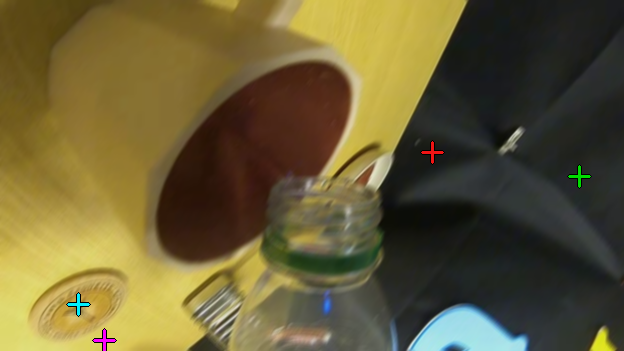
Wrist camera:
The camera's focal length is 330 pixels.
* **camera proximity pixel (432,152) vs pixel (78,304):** Pixel (78,304)
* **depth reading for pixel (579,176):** 766 millimeters
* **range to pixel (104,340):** 246 millimeters
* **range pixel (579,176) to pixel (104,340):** 1190 millimeters
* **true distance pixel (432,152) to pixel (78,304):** 966 millimeters
